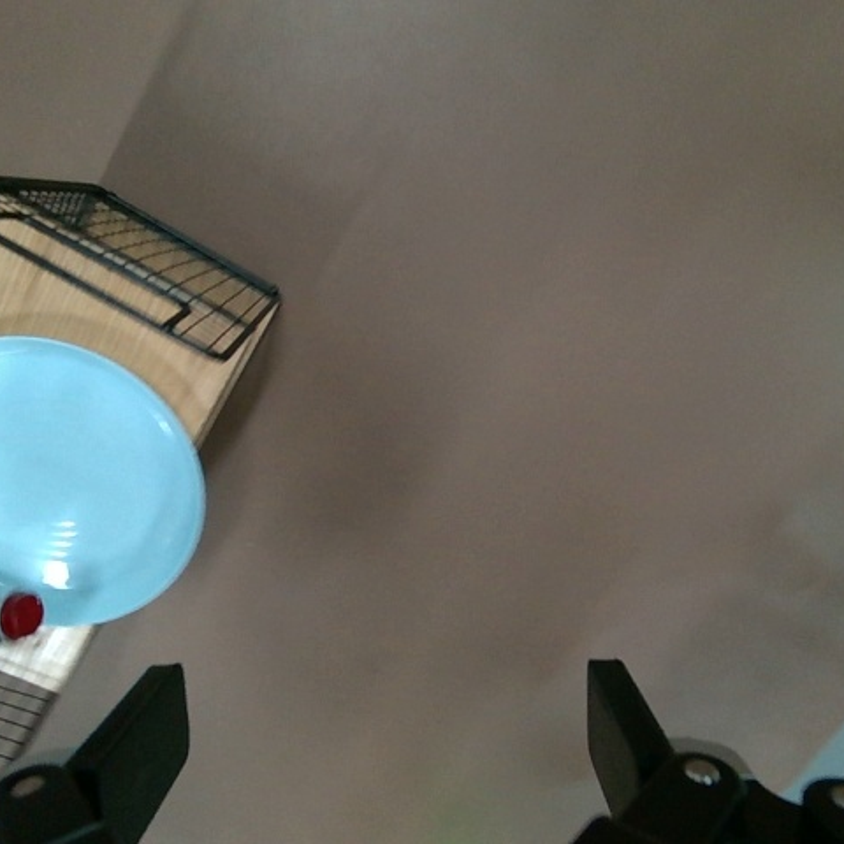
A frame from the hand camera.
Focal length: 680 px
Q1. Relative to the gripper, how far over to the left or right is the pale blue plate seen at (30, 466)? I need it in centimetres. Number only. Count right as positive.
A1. -22.8

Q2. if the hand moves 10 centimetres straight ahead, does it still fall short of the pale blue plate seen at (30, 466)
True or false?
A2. true

